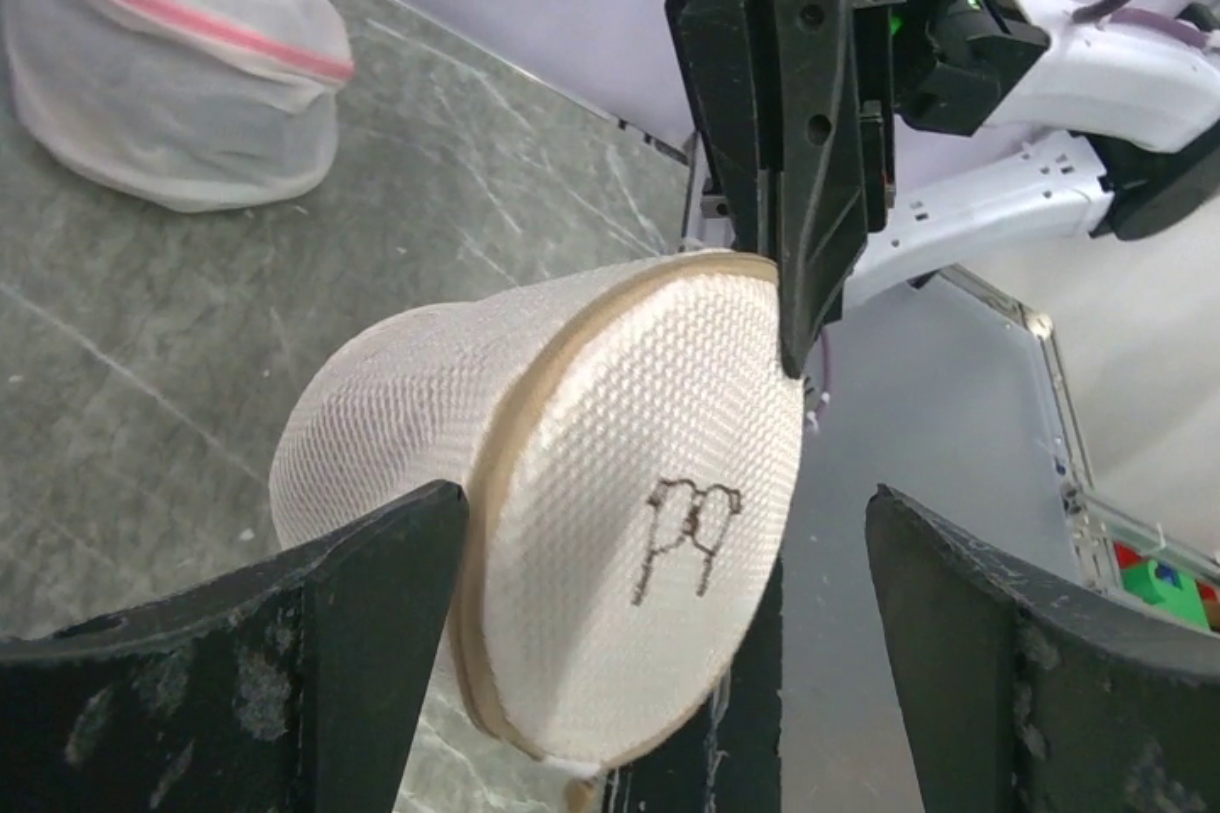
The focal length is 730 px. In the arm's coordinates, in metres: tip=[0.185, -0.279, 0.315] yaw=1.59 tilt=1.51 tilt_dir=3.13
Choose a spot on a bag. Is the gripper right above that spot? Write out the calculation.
Bag: pixel (177, 92)
Where the gripper would land: (571, 576)
Gap right in the picture ≈ -0.186 m
Gap up in the picture ≈ 0.263 m
Picture right, in the arm's axes = (cos(yaw), sin(yaw)) = (cos(1.59), sin(1.59)) = (-0.019, 1.000)
Picture up, in the arm's axes = (-sin(yaw), cos(yaw)) = (-1.000, -0.019)
Move = gap right × picture right + gap up × picture up = -0.186 × (-0.019, 1.000) + 0.263 × (-1.000, -0.019) = (-0.259, -0.191) m
Target = tip + move = (0.185, -0.279) + (-0.259, -0.191) = (-0.074, -0.470) m
Distance to move = √((-0.259)² + (-0.191)²) = 0.322 m
Lined up (within 0.02 m)? 0.322 ≥ 0.02, so no
